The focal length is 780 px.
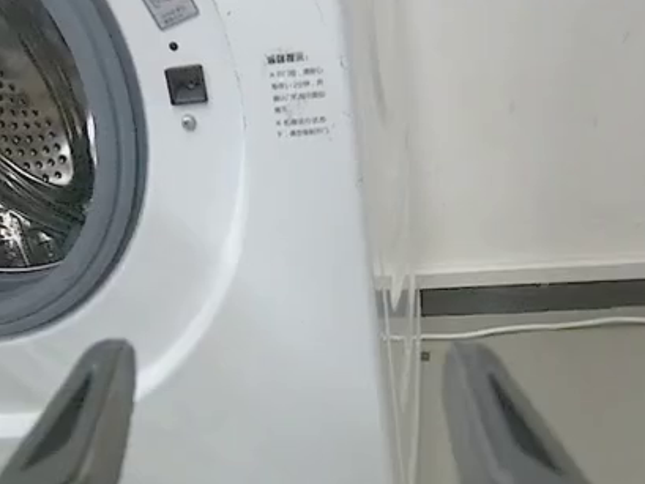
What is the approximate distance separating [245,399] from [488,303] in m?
0.62

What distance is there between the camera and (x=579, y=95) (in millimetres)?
954

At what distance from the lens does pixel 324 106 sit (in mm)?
432

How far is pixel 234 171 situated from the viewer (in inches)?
18.66

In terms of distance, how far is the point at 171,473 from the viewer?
22.45 inches

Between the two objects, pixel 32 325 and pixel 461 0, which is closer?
pixel 32 325

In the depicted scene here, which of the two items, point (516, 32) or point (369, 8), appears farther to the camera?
point (516, 32)

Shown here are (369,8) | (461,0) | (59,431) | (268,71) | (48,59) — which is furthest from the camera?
(461,0)

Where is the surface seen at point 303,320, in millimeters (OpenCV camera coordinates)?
(-12, 50, 492)

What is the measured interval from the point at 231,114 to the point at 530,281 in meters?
0.69

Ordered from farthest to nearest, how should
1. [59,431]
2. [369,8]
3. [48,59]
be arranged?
[48,59], [369,8], [59,431]

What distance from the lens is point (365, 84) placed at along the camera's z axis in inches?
18.25

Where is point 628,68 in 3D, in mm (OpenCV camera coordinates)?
(348, -197, 933)

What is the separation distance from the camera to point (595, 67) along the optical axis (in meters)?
0.94

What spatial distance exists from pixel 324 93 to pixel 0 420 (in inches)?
14.52

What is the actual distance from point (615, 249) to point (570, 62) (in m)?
0.25

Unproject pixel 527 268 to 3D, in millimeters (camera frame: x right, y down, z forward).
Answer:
(271, 37, 1054)

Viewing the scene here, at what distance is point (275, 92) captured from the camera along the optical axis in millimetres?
432

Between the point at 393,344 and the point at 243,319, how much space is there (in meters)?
0.12

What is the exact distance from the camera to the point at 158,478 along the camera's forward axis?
0.57 m

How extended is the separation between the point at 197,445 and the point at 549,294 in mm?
645

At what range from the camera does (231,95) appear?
454mm

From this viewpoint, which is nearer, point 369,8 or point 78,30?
point 78,30
